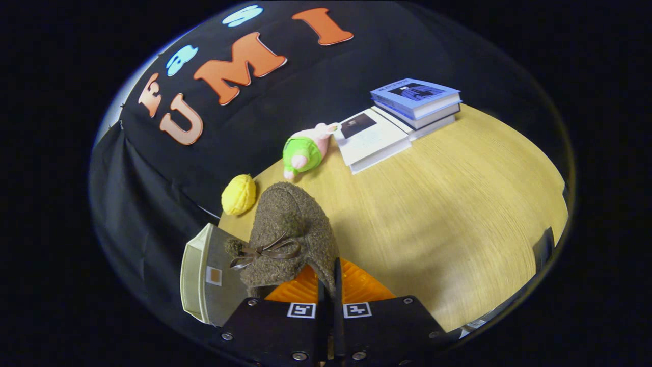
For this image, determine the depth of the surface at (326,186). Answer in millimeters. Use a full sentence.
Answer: The surface at (326,186) appears at a camera distance of 423 millimeters.
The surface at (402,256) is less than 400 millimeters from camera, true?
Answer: yes
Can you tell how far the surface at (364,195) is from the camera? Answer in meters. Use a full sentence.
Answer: The surface at (364,195) sits 0.338 meters from the camera.
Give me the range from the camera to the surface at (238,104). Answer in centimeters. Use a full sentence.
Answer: In camera coordinates, the surface at (238,104) has a depth of 58.2 centimeters.
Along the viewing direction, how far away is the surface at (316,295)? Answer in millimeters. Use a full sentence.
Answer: The surface at (316,295) is at a depth of 83 millimeters.
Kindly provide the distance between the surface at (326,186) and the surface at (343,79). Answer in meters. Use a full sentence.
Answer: The surface at (326,186) and the surface at (343,79) sit about 0.545 meters from each other.
